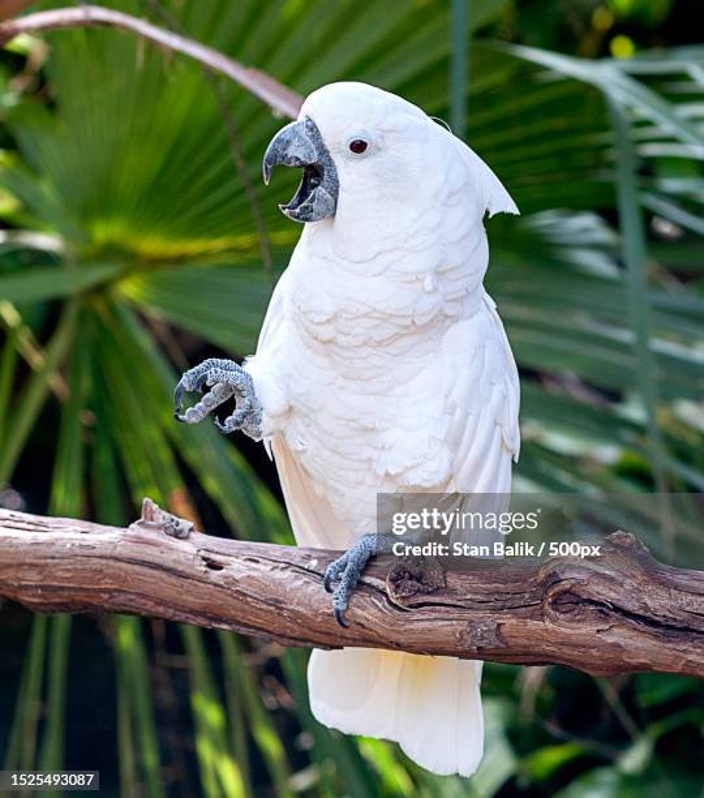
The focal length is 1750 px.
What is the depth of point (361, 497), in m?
1.16
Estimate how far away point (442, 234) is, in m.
1.08
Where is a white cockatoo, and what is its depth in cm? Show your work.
Pixel: (380, 380)
Opposite edges: (369, 88), (416, 760)
Span in the image = √((416 - 369)² + (760 - 88)²) = 674 px
Real span ≈ 43.0 cm
Depth = focal length × real span / span in the image = 1750 × 43.0 / 674 = 111.6 cm
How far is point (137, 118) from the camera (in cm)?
152.7
